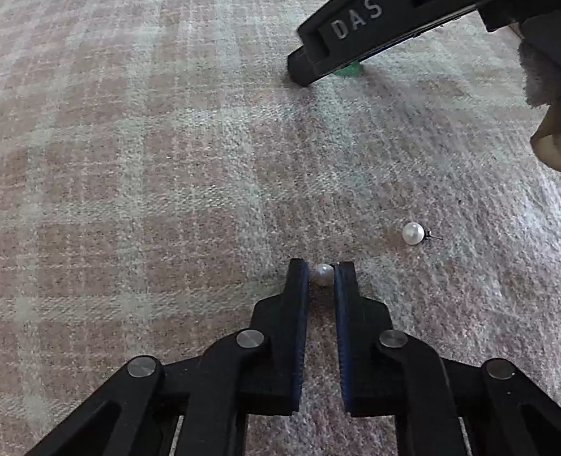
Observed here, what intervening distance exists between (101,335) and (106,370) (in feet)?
0.04

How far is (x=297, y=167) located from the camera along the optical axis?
143mm

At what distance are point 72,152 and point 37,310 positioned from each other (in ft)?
0.23

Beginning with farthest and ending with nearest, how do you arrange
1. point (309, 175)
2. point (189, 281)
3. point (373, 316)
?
point (309, 175) → point (189, 281) → point (373, 316)

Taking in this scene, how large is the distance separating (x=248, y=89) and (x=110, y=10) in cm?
12.9

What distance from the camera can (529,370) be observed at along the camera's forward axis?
0.11 metres

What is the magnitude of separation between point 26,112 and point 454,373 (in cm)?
21.0

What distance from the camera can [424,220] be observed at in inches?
5.43

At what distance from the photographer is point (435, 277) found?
0.13 meters

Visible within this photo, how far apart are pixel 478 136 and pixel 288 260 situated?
0.404 ft

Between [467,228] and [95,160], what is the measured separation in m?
0.17

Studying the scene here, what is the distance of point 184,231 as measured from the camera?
128 mm

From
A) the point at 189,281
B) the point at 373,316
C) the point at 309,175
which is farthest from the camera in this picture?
the point at 309,175

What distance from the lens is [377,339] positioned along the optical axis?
3.18 inches

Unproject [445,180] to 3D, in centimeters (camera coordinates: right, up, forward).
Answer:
(7.6, 2.0, 14.6)

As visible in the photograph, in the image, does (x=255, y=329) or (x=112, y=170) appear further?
(x=112, y=170)

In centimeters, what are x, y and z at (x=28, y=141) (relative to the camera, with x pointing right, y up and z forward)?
(-12.6, 3.7, 13.4)

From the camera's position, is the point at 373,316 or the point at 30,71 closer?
the point at 373,316

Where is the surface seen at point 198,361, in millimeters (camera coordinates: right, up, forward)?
(-21, -33, 80)

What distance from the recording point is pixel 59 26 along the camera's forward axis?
172 mm

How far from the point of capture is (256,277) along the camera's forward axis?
0.408 feet

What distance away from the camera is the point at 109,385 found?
0.07 meters
